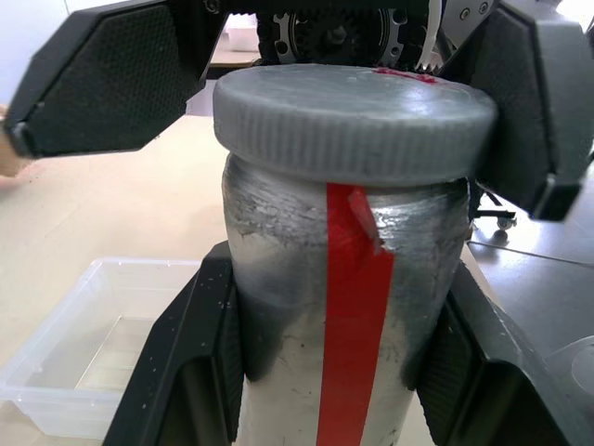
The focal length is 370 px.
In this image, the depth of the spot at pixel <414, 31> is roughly 10 cm.
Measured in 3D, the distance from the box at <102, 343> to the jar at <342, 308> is 24 cm.
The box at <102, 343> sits 25 cm from the camera.
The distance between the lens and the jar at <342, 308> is 6 cm.
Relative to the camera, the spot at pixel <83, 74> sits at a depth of 6 cm.
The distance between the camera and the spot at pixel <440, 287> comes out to 6 cm.
